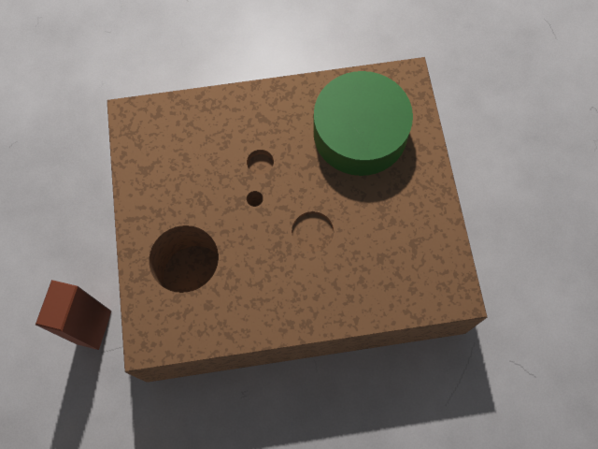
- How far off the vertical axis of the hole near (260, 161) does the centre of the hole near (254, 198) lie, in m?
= 0.022
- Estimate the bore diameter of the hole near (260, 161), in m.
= 0.015
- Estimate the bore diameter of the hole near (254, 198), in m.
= 0.009
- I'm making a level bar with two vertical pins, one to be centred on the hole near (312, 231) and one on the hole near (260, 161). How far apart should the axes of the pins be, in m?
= 0.050
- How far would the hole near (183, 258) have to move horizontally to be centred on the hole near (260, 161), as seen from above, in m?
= 0.068
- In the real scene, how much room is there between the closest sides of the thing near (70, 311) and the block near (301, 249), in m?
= 0.017
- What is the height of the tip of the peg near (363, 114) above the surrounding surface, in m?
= 0.021
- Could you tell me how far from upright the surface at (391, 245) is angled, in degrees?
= 90
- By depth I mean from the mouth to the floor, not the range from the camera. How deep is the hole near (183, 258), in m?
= 0.038
